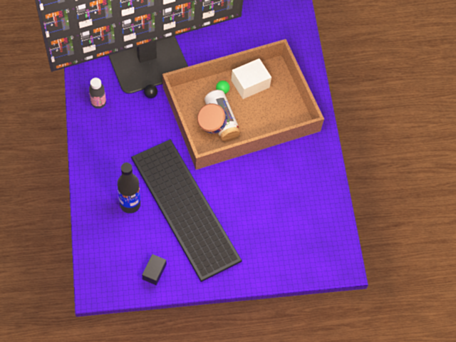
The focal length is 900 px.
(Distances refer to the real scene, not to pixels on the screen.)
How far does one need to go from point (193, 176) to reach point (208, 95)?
0.251m

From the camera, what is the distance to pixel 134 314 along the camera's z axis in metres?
3.076

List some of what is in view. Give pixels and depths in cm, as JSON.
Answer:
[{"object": "ball", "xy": [223, 86], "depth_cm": 273.1}]

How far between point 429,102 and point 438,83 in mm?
101

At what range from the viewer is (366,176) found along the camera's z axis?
336.1 cm

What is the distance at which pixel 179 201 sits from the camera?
2582 mm

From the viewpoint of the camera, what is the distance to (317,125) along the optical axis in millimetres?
2682

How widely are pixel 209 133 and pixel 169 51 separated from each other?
0.312 metres

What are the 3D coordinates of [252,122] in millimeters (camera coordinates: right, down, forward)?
(74, -145, 2727)

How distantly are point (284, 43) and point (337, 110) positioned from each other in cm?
76.3

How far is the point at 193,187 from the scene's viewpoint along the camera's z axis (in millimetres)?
2604

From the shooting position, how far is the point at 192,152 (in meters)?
2.607

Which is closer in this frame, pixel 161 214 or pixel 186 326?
pixel 161 214

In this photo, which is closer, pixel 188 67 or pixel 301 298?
pixel 188 67

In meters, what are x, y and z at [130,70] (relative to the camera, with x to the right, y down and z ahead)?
(-0.299, -0.308, 2.779)

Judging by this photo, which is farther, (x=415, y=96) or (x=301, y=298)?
(x=415, y=96)

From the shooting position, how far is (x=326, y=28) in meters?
3.653

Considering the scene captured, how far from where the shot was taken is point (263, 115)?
274.0cm
